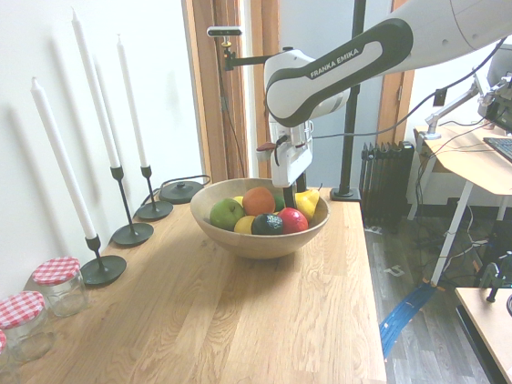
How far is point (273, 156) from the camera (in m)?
0.721
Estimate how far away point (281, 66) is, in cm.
69.6
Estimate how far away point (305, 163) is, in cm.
83.2
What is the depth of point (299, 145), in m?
0.767
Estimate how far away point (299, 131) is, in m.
0.741
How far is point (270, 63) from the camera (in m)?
0.709
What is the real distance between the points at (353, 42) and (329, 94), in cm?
7.8
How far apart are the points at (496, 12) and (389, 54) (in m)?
0.122
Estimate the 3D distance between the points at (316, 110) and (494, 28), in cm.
25.8
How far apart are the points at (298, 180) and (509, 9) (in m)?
0.498
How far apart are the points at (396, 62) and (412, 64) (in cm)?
2.7
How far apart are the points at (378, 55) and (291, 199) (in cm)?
34.6
